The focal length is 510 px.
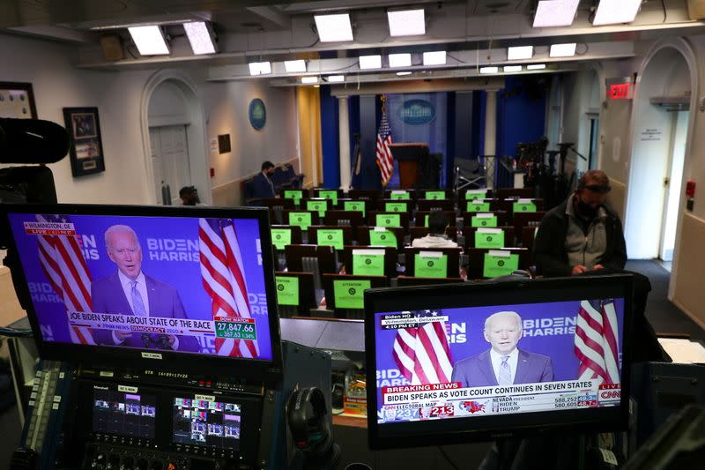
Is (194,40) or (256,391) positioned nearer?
(256,391)

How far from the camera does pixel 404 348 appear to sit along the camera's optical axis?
1265 millimetres

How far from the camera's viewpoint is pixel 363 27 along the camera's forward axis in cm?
538

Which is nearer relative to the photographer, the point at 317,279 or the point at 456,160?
the point at 317,279

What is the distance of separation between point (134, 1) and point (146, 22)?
6.88 feet

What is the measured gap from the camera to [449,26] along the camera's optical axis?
5.23 meters

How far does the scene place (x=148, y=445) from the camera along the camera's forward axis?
4.76ft

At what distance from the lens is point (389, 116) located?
668 inches

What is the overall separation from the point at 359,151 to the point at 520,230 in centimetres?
936

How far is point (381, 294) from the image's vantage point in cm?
122

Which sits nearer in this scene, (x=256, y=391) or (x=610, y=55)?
(x=256, y=391)

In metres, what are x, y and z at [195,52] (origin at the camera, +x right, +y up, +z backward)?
(-1.79, 2.07, -5.77)

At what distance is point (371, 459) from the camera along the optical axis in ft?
5.73

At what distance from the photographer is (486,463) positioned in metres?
1.44

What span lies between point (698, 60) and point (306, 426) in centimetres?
650

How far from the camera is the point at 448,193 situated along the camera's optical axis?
9.24 metres

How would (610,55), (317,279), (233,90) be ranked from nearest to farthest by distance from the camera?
(317,279), (610,55), (233,90)

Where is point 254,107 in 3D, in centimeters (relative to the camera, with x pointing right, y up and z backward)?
(-245, 318, -1262)

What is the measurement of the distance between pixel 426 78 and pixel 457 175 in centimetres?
273

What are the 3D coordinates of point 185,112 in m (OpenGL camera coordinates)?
(-3.17, 2.33, -9.63)

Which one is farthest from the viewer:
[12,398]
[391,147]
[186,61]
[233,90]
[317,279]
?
[391,147]

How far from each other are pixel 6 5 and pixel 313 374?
324 centimetres

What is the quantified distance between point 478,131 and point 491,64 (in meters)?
7.16
